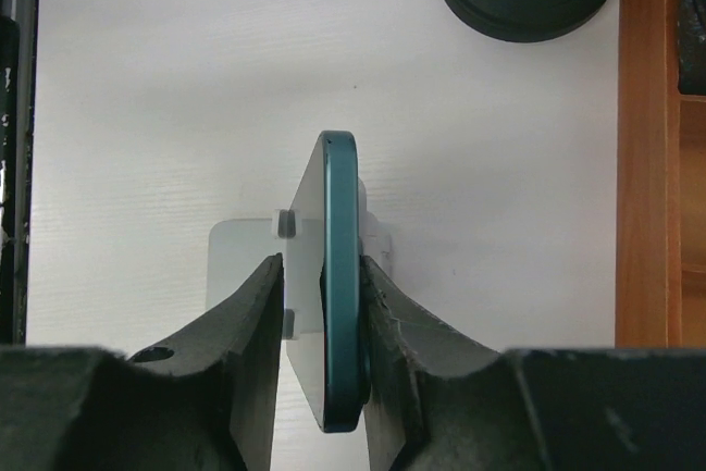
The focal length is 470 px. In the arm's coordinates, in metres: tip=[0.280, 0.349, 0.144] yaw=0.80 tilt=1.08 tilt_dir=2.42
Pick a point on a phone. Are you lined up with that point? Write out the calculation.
Phone: pixel (321, 248)
Going straight down, the gripper lands at: (319, 264)
Gap right in the picture ≈ 0.004 m
Gap up in the picture ≈ 0.000 m
Picture right, in the arm's axes = (cos(yaw), sin(yaw)) = (cos(0.80), sin(0.80)) = (0.697, 0.717)
Picture up, in the arm's axes = (-sin(yaw), cos(yaw)) = (-0.717, 0.697)
Move = gap right × picture right + gap up × picture up = 0.004 × (0.697, 0.717) + 0.000 × (-0.717, 0.697) = (0.003, 0.003) m
New position = tip + move = (0.280, 0.349) + (0.003, 0.003) = (0.283, 0.352) m
Length of the move = √(0.003² + 0.003²) = 0.004 m
Lined up (within 0.02 m)? 0.004 < 0.02, so yes
